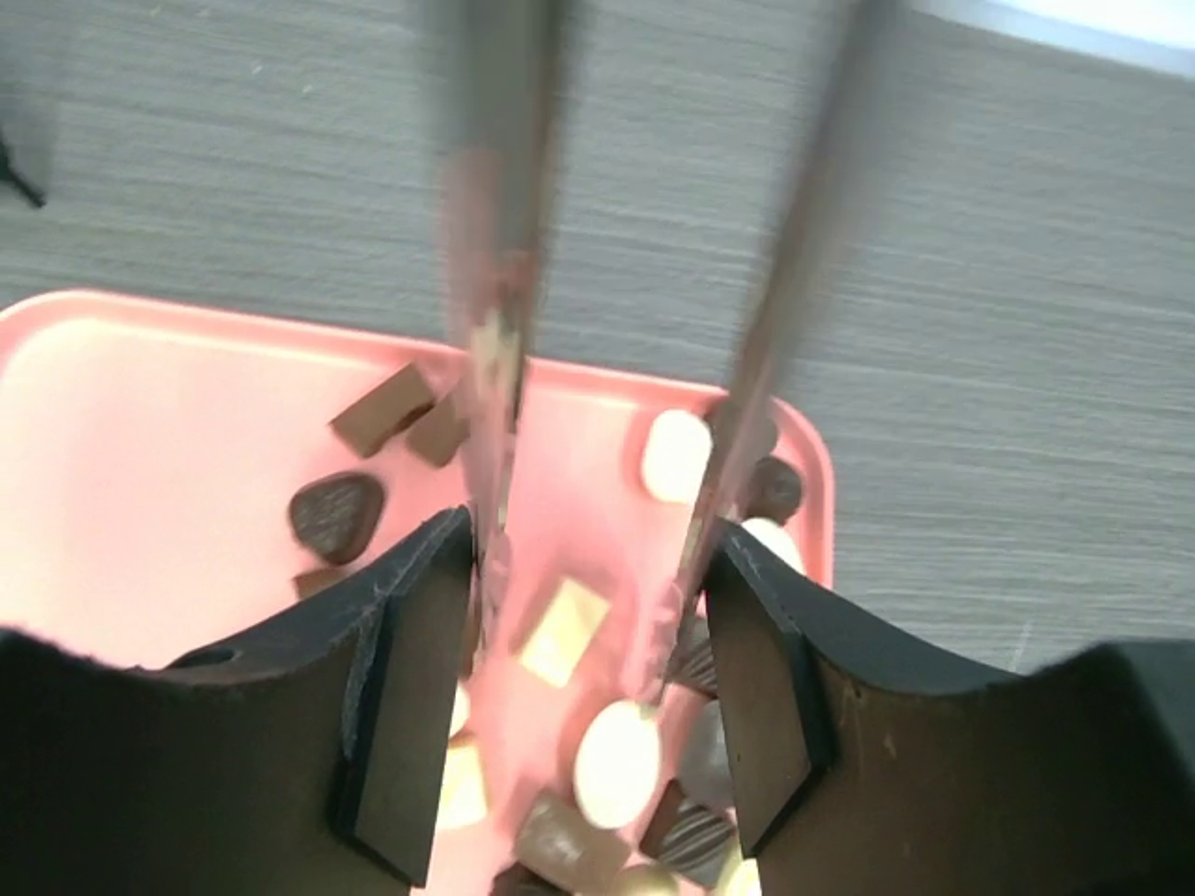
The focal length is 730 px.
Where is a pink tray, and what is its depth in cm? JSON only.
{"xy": [163, 424], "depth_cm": 25.1}
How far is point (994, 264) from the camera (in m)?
0.343
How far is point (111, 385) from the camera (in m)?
0.250
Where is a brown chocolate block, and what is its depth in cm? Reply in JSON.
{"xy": [393, 406], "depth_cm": 25.0}
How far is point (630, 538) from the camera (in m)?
0.274
